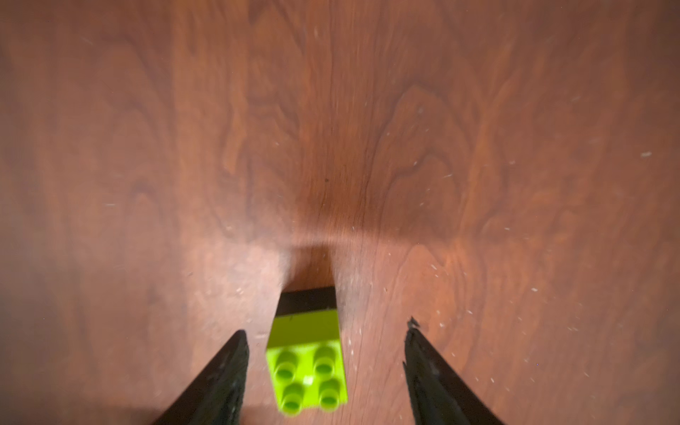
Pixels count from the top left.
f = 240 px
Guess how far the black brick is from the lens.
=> 12.5 cm
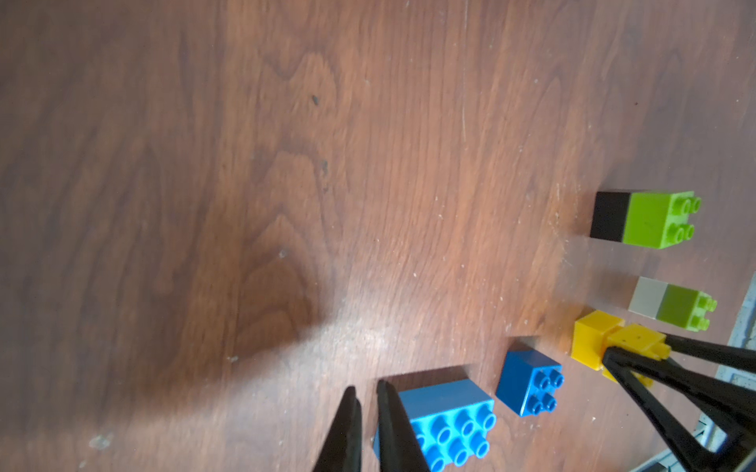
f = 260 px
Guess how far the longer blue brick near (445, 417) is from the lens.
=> 13.5 cm
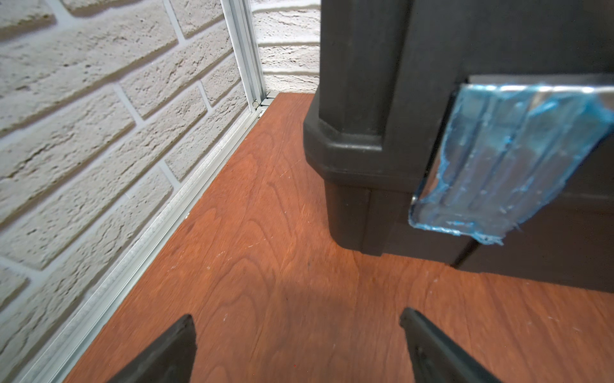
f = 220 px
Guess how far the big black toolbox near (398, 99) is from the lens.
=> 7.9 cm
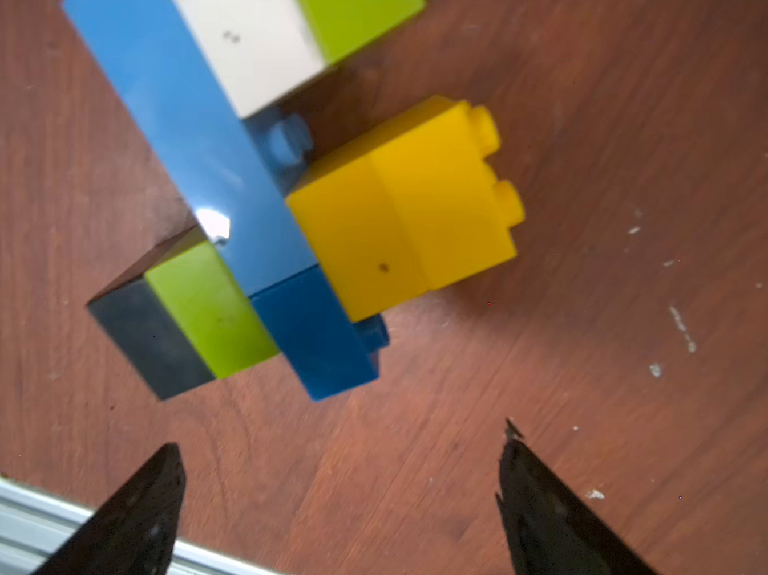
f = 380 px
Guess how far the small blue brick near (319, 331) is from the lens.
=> 8.7 cm
